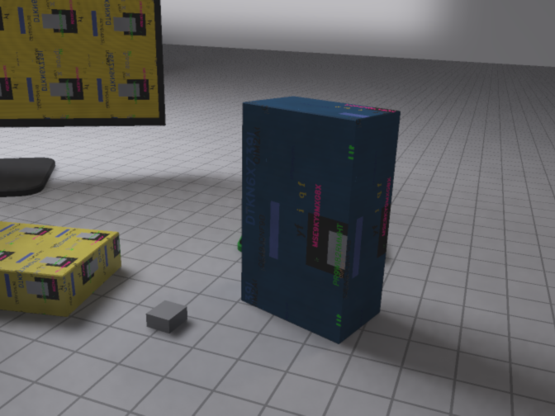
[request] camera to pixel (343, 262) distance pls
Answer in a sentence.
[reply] Pixel (343, 262) has a depth from the camera of 35.2 cm.
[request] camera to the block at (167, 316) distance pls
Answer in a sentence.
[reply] The block at (167, 316) has a depth from the camera of 38.4 cm.
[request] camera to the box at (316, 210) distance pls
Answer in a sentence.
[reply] The box at (316, 210) has a depth from the camera of 35.7 cm.
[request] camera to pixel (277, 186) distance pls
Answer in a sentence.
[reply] Pixel (277, 186) has a depth from the camera of 37.5 cm.
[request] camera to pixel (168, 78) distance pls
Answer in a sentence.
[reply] Pixel (168, 78) has a depth from the camera of 213.7 cm.
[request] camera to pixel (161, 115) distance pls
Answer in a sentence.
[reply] Pixel (161, 115) has a depth from the camera of 75.7 cm.
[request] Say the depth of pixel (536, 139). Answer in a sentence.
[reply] The depth at pixel (536, 139) is 114.9 cm.
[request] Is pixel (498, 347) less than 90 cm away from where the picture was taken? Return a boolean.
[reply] true
